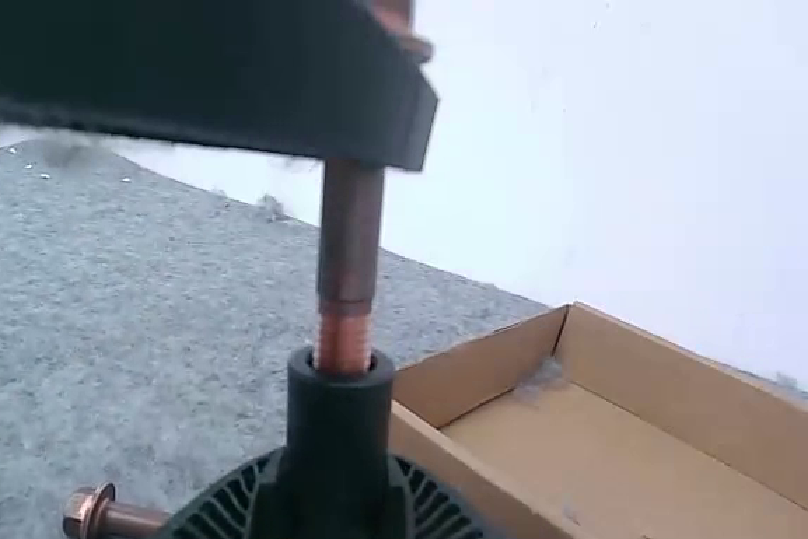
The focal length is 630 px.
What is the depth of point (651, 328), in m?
0.442
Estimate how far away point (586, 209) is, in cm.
43.9
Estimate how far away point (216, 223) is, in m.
0.514
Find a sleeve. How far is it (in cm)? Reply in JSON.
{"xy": [339, 422], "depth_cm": 10.6}
